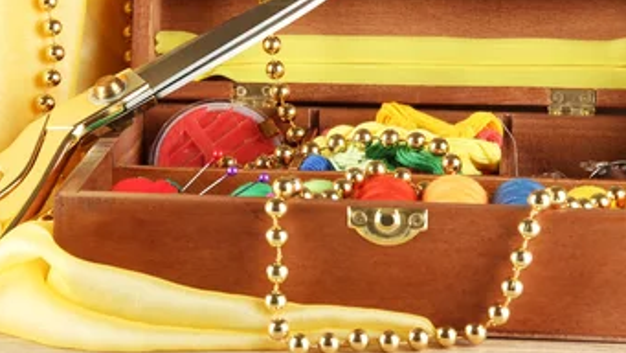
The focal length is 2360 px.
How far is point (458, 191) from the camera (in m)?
0.934
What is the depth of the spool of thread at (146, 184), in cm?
95.2
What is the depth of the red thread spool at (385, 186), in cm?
93.5
